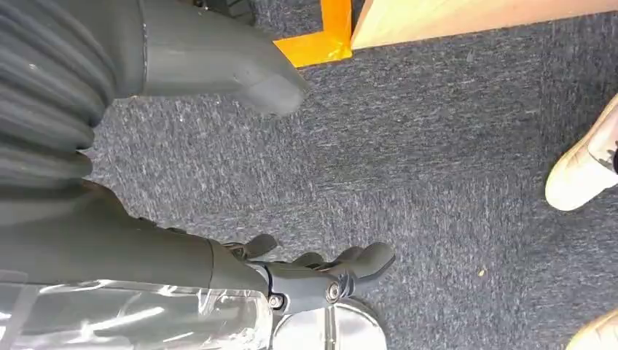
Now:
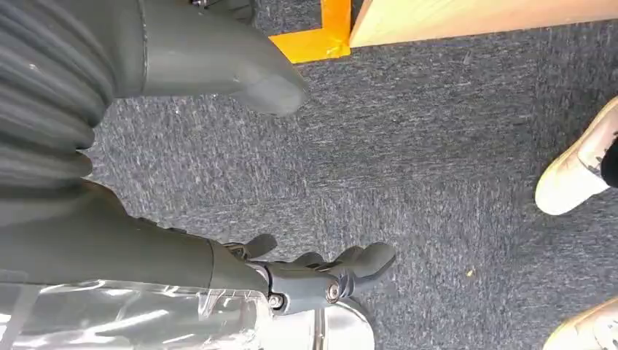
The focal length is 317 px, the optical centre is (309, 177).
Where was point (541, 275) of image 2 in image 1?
[555, 272]
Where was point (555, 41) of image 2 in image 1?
[559, 34]
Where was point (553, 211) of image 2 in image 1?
[565, 206]
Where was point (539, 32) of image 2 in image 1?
[542, 26]
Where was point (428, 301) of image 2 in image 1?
[440, 303]
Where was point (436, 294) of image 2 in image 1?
[447, 295]
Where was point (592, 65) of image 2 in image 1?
[597, 58]
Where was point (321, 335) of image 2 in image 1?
[332, 341]
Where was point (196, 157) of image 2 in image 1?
[201, 165]
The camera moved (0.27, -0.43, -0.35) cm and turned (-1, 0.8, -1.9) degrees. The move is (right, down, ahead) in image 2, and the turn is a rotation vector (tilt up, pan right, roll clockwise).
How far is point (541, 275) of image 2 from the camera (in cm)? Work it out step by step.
In image 1: (555, 272)
Lens distortion: small
Without the rotation = (555, 272) rotated by (1, -0.8, 1.9) degrees = (544, 273)
Disparity in x = 544 - 541 = 3 px, too small to triangulate
Depth by eye: about 81.4 cm
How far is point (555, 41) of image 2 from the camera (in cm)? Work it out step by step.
In image 1: (559, 34)
Lens distortion: small
Without the rotation = (559, 34) rotated by (1, -0.8, 1.9) degrees = (558, 37)
Disparity in y = 37 - 41 = -4 px, too small to triangulate
Depth by eye: about 64.1 cm
